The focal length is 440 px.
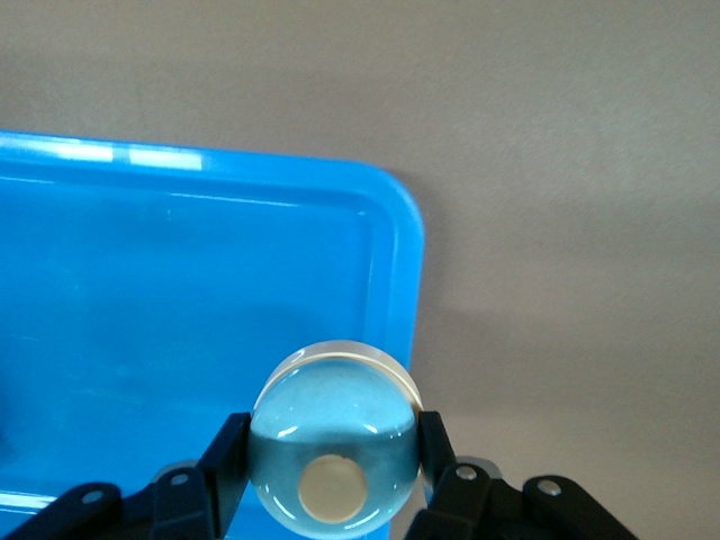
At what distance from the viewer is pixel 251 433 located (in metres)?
0.138

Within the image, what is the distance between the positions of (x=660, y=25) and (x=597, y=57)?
31 millimetres

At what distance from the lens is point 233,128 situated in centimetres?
22.8

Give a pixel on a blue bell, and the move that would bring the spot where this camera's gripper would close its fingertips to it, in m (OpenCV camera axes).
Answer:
(336, 443), offset (0.003, -0.011, -0.040)

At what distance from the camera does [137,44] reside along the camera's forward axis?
0.729 feet

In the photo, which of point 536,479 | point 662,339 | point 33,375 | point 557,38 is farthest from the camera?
point 33,375

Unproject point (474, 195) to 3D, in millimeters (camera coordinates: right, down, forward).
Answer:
(59, -40, 229)

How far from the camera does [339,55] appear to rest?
0.716 ft

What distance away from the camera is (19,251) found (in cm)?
24.6

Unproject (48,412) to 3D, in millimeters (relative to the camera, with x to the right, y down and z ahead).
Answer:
(-194, 87, 267)

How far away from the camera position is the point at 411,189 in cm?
23.0

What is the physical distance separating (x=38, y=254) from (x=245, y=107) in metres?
0.146

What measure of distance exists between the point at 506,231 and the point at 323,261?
9.9cm

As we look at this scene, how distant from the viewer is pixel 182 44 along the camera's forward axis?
221 mm

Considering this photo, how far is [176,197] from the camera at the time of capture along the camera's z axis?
0.767 feet

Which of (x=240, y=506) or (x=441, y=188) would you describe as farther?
(x=240, y=506)

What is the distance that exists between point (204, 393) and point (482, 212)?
0.191 meters

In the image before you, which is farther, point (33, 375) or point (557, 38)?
point (33, 375)
